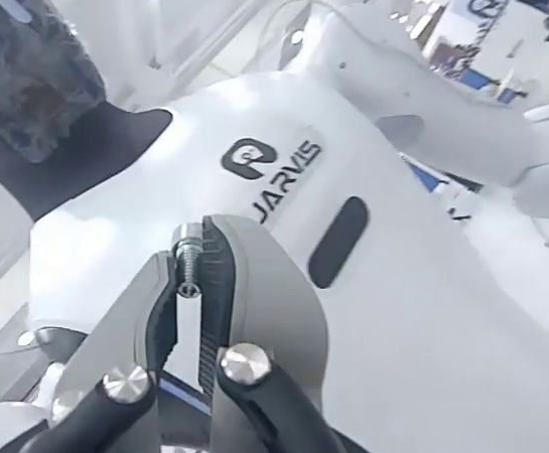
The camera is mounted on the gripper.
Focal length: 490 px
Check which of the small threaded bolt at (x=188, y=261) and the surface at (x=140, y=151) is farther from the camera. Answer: The surface at (x=140, y=151), it's more distant.
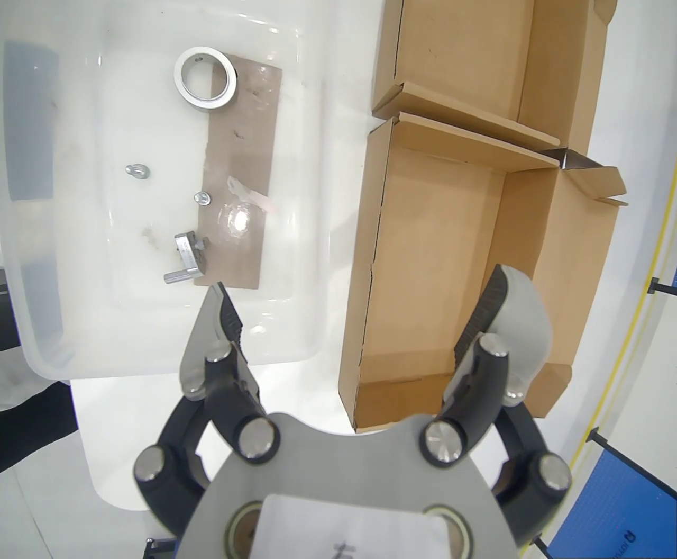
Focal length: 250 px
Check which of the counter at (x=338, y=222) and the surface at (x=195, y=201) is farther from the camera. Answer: The counter at (x=338, y=222), it's more distant.
